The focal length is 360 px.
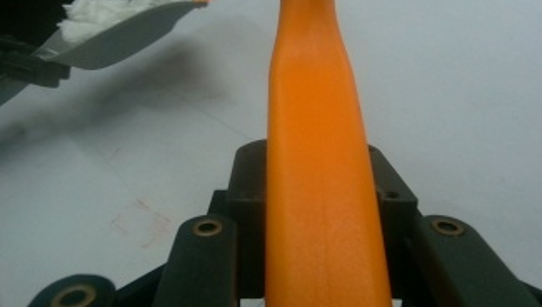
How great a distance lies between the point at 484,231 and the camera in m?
0.188

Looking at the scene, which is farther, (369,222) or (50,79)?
(50,79)

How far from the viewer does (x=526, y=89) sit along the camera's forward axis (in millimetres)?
247

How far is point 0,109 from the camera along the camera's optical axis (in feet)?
1.442

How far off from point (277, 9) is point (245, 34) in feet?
0.190

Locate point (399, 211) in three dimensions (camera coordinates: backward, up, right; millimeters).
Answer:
(-78, -12, 28)

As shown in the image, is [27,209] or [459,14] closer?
[27,209]

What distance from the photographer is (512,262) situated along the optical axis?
0.570ft

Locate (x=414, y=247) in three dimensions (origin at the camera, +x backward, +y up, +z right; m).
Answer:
(-0.073, -0.019, 0.029)

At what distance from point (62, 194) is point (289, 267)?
11.50 inches

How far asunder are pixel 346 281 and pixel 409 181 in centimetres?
17.1

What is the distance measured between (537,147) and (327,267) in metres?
0.210

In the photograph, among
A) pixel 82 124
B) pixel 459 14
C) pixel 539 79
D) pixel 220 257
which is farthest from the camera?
pixel 82 124

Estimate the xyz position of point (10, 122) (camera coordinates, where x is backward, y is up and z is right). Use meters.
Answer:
(-0.411, 0.035, -0.296)

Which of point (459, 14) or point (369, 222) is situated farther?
point (459, 14)

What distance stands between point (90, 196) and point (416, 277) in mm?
277

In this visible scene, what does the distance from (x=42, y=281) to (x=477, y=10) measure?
41.5cm

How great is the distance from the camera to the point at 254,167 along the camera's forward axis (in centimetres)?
9.3

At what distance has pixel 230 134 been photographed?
29.8cm

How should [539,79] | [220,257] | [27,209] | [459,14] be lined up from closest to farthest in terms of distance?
1. [220,257]
2. [539,79]
3. [27,209]
4. [459,14]

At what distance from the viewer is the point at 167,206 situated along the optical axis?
0.259m

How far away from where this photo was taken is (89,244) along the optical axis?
0.830 ft

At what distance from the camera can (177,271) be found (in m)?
0.061
